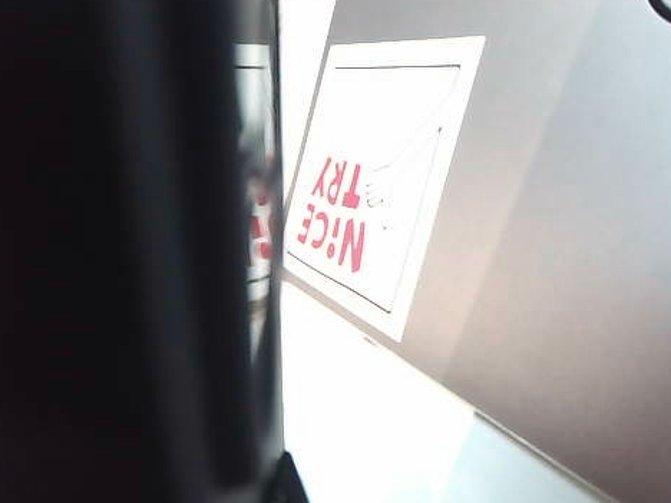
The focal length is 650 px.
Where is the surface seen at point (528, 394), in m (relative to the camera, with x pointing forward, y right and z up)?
(0.153, 0.044, -0.033)

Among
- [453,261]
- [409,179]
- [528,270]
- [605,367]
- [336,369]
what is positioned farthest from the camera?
[336,369]

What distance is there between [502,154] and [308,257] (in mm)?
100

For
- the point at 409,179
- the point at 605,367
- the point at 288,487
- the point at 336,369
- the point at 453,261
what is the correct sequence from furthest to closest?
the point at 336,369, the point at 409,179, the point at 453,261, the point at 605,367, the point at 288,487

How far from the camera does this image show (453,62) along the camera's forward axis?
0.628ft

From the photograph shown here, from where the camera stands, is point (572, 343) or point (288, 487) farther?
point (572, 343)

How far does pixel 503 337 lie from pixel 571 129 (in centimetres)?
5.2

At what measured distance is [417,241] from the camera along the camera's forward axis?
0.19 meters

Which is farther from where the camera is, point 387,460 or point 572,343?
point 387,460

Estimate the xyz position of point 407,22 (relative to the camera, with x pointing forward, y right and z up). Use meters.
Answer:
(0.214, 0.024, 0.076)

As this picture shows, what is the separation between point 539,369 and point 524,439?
1.7cm

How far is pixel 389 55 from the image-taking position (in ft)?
0.72

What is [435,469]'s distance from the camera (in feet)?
0.67

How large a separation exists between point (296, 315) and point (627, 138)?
0.593 feet

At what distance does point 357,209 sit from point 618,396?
11.1cm

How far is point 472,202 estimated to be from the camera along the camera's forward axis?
0.18m

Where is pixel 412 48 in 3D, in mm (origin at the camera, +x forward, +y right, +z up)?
(210, 25, 66)

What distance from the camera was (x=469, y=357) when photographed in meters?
0.17

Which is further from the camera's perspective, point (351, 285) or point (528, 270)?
point (351, 285)

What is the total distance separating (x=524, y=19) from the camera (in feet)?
0.56

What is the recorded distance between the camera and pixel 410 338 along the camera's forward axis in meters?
0.19

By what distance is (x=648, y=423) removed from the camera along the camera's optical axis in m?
0.13

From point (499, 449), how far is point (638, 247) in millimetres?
75
